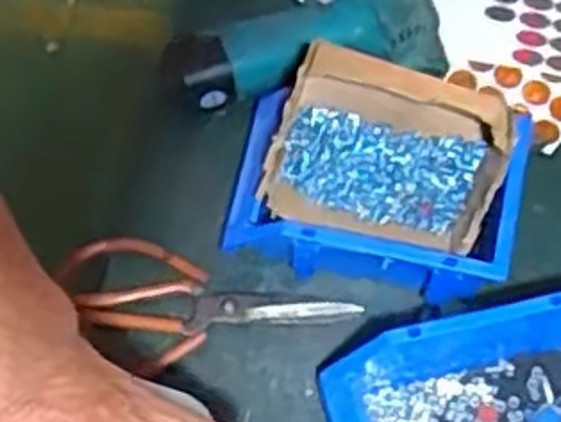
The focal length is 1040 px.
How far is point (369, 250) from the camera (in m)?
0.610
